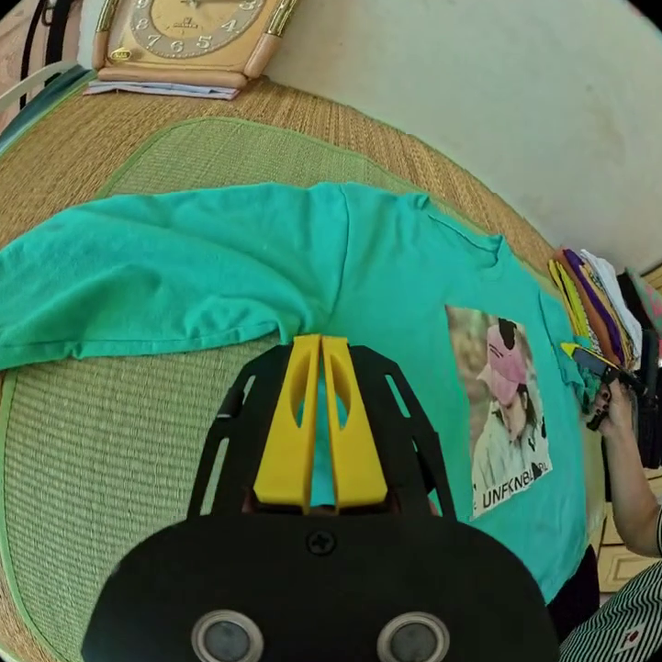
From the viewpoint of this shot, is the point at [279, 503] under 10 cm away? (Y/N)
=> Y
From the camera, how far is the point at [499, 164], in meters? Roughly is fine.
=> 0.62 m from the camera.
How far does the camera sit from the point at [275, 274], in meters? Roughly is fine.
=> I'd estimate 0.23 m.
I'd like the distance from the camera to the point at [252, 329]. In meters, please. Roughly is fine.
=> Around 0.21 m.
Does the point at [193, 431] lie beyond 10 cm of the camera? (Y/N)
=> Y
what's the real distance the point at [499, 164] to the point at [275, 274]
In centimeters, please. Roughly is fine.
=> 85 cm or so.
